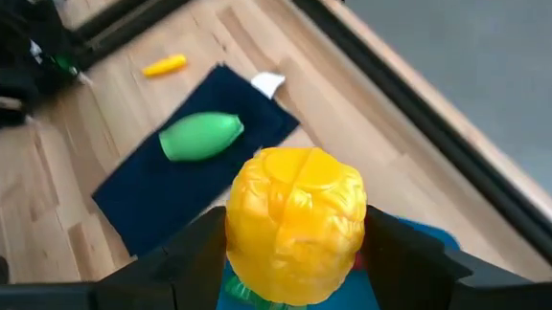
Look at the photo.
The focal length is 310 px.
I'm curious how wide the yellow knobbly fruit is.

4.1 cm

